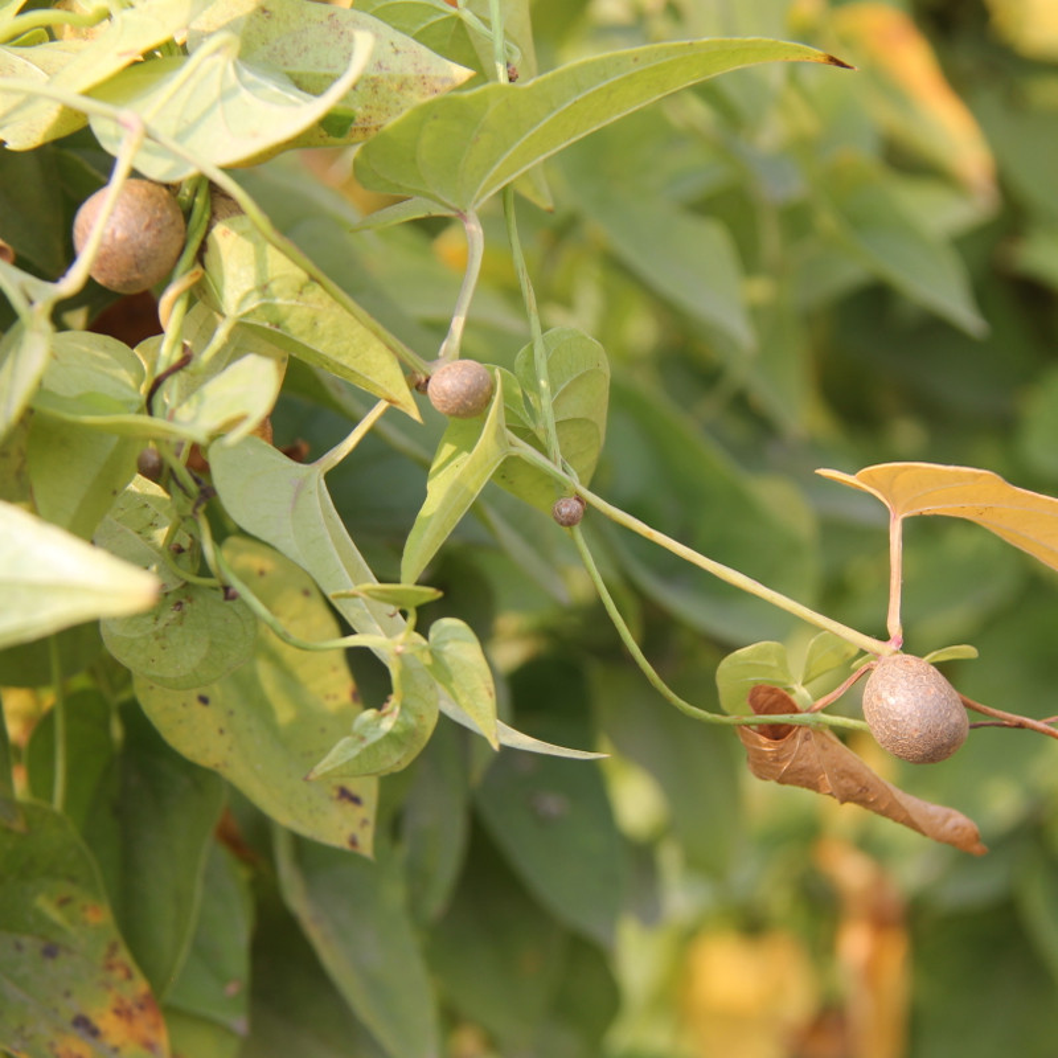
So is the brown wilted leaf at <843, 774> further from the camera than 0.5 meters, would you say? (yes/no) no
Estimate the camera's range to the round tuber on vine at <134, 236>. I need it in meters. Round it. 0.24 meters
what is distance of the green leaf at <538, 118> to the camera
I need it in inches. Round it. 10 inches
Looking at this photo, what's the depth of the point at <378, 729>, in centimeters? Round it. 24 centimeters
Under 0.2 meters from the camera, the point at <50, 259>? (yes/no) no
